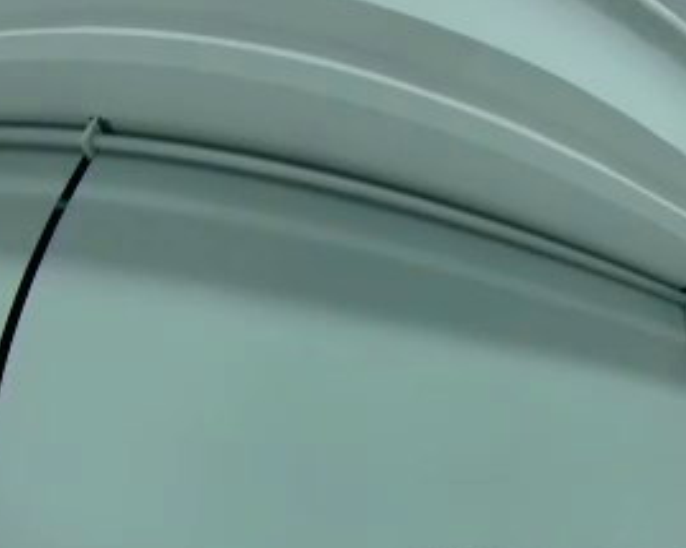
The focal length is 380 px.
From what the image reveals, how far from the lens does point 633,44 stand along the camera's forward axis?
106.4 cm

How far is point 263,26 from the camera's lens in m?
0.900

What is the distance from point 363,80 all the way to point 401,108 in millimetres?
106

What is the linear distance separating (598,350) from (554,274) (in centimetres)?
24.2

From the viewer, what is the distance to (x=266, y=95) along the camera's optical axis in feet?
2.699

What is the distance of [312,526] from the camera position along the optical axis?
1.974 ft

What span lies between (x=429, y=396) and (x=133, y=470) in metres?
0.576

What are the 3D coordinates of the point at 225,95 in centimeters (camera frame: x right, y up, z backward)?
(-25.5, 37.8, -83.7)

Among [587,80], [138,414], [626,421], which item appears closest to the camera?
[138,414]

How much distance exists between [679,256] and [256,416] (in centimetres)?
122.0

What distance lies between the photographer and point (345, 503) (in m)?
0.626

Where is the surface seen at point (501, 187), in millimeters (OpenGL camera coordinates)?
(369, 223, -892)

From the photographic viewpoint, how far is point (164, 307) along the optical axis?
77.2cm

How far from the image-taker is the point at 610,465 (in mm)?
698

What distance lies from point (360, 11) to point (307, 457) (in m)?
0.935

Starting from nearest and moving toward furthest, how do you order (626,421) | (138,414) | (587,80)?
1. (138,414)
2. (626,421)
3. (587,80)

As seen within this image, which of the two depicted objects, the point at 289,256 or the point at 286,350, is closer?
the point at 286,350

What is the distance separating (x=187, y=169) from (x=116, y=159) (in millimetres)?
186

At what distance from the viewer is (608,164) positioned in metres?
0.918

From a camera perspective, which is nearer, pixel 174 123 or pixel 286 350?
pixel 286 350

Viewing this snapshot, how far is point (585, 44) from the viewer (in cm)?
95.8

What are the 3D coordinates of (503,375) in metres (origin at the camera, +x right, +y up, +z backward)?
(0.352, -0.221, -0.781)

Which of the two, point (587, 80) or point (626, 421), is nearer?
point (626, 421)
